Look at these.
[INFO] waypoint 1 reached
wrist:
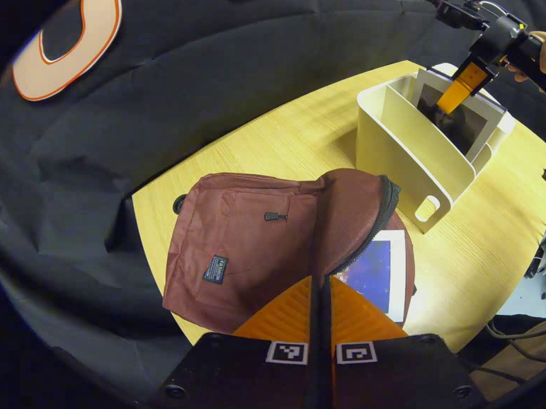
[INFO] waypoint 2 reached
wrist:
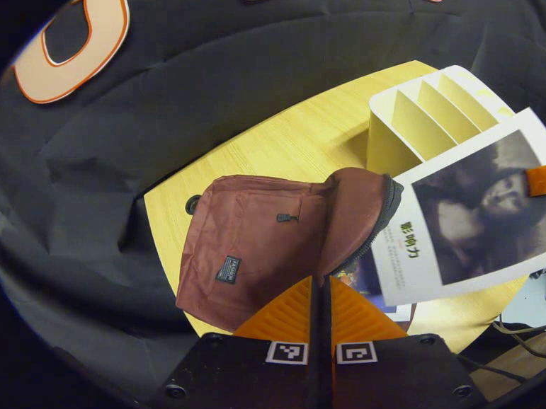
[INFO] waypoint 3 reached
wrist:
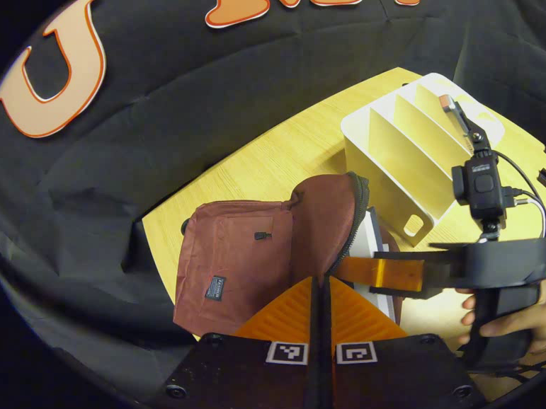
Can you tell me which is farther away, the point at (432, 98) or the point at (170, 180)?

The point at (170, 180).

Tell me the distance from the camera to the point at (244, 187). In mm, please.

553 millimetres.

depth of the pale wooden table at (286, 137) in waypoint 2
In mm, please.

538 millimetres.

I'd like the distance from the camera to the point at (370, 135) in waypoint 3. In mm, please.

415 millimetres.

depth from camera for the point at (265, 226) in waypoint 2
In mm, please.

377 millimetres.

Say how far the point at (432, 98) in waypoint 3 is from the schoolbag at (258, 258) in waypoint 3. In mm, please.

526 millimetres.

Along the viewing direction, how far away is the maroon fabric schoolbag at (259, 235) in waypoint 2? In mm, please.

372 millimetres.

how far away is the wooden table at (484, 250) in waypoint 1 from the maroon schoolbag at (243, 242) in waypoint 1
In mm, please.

468 millimetres.

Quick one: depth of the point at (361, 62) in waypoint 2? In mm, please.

504 millimetres.

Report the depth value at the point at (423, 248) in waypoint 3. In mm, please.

371 millimetres.

